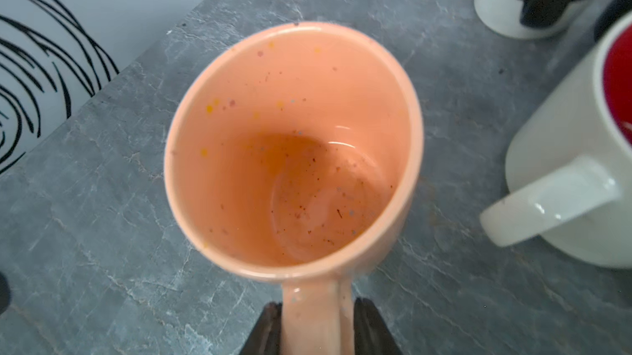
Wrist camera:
Sorting the image centre and the handle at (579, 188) by x ascending, which comes first, the object or the centre? Return JSON.
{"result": "the centre"}
If the handle is the target, is a leftward correction in the camera view the wrong move? Return JSON.
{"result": "yes"}
